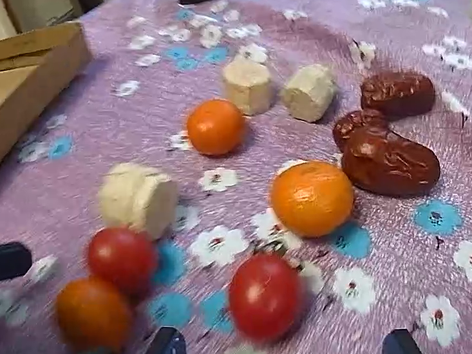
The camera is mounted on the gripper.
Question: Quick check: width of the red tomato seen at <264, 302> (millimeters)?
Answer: 28 millimeters.

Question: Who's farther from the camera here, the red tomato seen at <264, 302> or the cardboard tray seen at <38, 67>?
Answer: The cardboard tray.

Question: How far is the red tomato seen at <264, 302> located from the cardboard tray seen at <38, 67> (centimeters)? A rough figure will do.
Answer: 26 centimeters.

